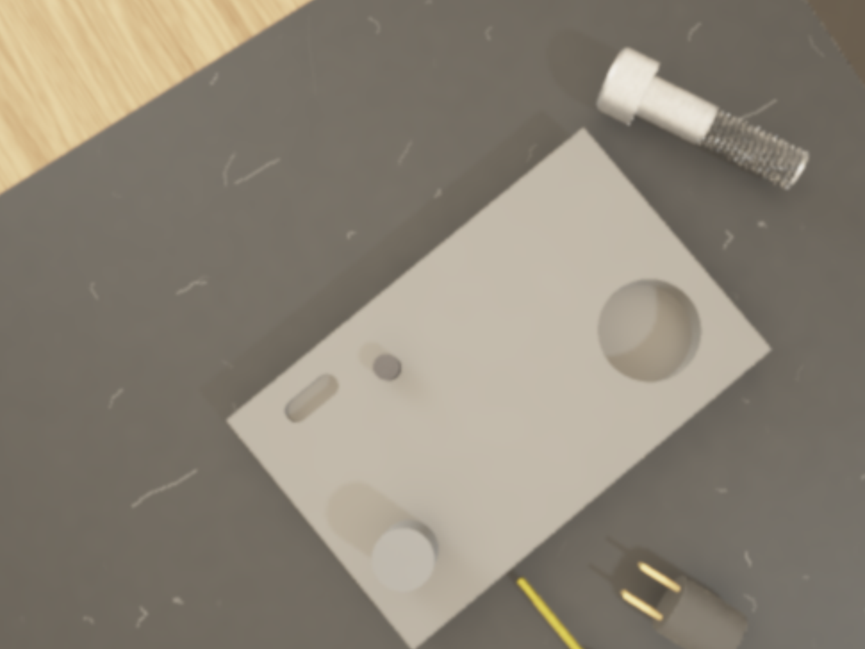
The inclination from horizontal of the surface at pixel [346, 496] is 0 degrees.
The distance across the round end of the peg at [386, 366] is 0.4 in.
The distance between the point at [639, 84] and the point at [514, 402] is 5.1 in.
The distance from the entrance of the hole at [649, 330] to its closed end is 0.6 in.
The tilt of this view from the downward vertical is 8 degrees.
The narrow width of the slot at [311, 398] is 0.4 in.
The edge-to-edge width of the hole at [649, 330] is 1.6 in.
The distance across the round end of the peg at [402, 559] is 0.9 in.
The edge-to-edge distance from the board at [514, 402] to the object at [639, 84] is 0.5 in.
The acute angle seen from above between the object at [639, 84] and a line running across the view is 28 degrees.
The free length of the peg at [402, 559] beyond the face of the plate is 0.8 in.
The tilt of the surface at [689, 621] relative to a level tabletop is 1 degree.
